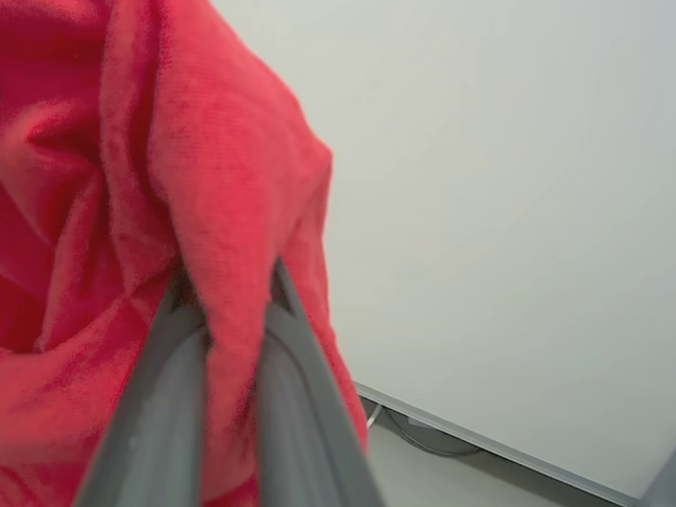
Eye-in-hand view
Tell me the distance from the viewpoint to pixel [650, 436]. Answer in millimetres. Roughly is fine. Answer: From where the picture was taken, pixel [650, 436] is about 674 mm away.
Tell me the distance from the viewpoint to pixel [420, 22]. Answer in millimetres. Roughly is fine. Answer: From where the picture was taken, pixel [420, 22] is about 539 mm away.
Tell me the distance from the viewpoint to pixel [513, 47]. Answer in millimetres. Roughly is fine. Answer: From where the picture was taken, pixel [513, 47] is about 528 mm away.
